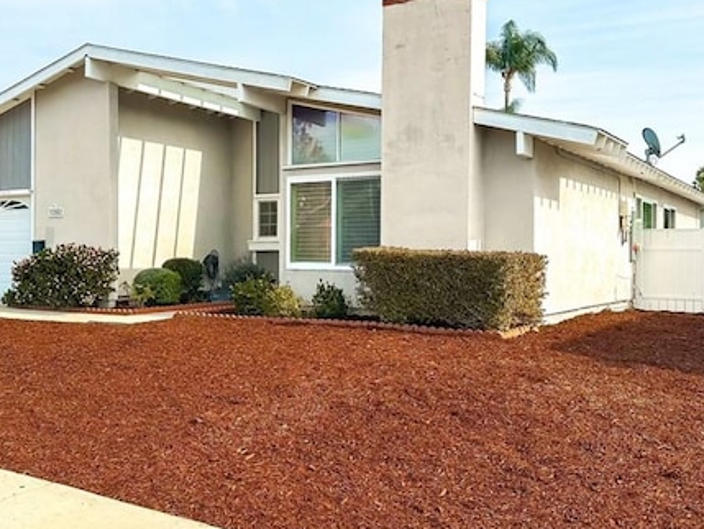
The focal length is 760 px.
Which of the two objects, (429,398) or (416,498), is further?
(429,398)

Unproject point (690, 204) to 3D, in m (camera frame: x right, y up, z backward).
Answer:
(9.90, 1.77, -22.21)

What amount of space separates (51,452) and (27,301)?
32.6ft

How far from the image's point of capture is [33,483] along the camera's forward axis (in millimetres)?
5089

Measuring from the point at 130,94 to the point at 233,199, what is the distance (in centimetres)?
338

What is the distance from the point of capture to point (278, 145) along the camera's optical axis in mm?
15505

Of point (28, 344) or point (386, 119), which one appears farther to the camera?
point (386, 119)

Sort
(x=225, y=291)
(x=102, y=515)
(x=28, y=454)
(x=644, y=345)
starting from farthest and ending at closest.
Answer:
1. (x=225, y=291)
2. (x=644, y=345)
3. (x=28, y=454)
4. (x=102, y=515)

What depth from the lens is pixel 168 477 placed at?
508 cm

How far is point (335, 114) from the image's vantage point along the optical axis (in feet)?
43.8

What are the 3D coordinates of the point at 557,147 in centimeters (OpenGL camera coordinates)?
(327, 187, -1200)

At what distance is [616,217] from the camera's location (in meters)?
14.6

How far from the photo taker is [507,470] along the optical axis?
196 inches

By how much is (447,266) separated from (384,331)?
1.20m

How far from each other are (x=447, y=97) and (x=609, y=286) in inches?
201

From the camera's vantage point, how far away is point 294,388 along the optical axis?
6845 mm

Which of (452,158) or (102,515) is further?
(452,158)

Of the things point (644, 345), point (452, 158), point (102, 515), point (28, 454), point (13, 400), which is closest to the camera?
point (102, 515)

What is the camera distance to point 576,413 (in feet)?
19.7

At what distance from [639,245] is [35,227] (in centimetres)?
1224

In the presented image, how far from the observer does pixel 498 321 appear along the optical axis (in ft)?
32.5

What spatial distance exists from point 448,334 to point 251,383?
11.4ft

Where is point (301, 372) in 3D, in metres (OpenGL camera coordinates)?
(-0.49, -1.04, -7.41)
